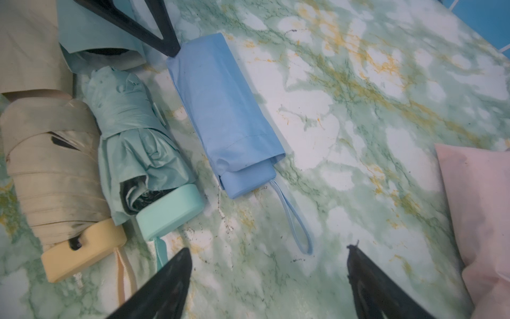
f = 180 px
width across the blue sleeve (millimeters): 73
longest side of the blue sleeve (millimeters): 147
